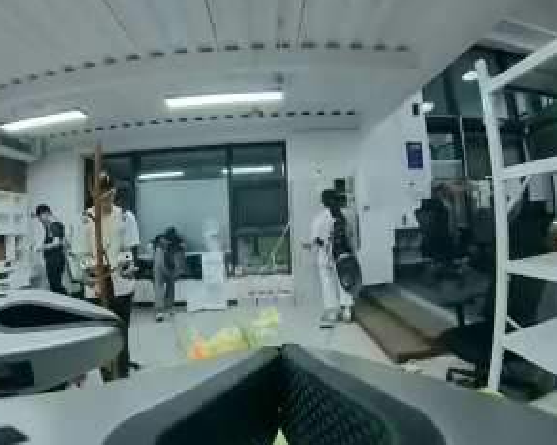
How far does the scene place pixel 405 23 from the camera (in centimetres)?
206.1

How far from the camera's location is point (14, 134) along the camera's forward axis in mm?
3490

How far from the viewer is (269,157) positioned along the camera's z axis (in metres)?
4.577

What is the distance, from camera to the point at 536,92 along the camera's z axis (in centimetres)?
113.1

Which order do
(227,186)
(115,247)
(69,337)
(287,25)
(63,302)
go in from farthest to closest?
1. (227,186)
2. (287,25)
3. (115,247)
4. (63,302)
5. (69,337)

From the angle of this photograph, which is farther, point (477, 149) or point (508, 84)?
point (477, 149)

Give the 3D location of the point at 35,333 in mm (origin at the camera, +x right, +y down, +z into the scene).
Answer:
(-155, 73, 148)

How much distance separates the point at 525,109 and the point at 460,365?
20.267ft

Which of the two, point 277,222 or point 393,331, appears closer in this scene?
point 393,331

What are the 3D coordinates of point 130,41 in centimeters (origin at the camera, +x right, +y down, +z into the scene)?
(-129.6, -156.5, 208.9)

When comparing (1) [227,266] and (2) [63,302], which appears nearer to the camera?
(2) [63,302]

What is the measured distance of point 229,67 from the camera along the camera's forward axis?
2.418 metres

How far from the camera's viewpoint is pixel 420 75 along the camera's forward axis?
102.97 inches

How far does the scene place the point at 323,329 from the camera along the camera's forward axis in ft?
10.688

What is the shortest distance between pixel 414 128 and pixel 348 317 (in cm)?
331.9

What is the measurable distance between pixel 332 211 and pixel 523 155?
497.3 cm

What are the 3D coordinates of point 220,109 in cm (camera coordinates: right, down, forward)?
(-84.3, -162.0, 394.2)

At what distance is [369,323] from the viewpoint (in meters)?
3.013

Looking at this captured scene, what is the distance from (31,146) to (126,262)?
3.944 meters

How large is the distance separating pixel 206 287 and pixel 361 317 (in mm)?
2198

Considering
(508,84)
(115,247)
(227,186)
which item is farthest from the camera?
(227,186)

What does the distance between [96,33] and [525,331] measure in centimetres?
356.1

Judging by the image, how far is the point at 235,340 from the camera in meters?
0.469
